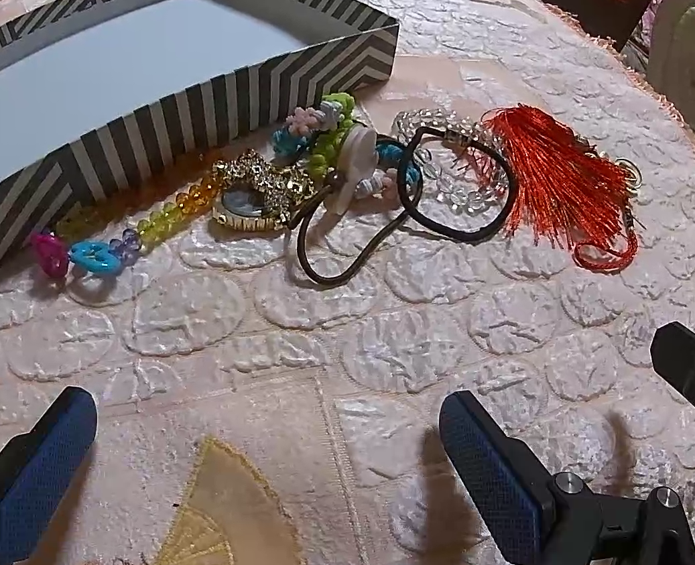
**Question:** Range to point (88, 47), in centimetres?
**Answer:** 22.2 cm

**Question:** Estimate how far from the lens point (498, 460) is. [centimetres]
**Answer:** 8.5 cm

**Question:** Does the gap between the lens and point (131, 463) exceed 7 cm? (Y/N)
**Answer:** Y

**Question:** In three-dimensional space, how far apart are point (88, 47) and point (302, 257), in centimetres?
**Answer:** 24.9 cm

